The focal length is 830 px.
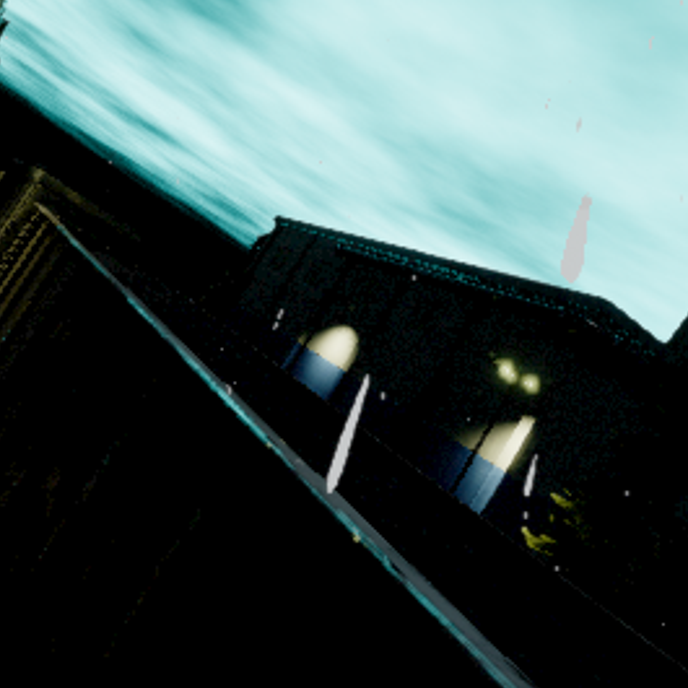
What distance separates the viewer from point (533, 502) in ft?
161

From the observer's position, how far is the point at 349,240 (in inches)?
2924

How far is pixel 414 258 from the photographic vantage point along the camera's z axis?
210ft

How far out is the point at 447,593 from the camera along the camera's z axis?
3.14m

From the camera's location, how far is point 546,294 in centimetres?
5037

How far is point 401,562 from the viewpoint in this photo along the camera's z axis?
7.25 ft
